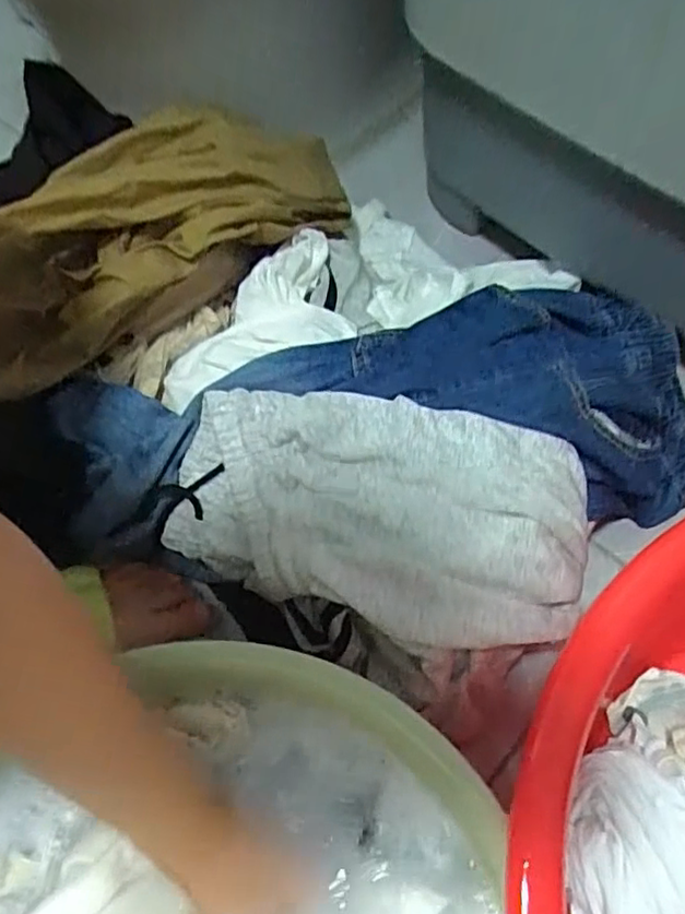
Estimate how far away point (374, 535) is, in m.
0.457
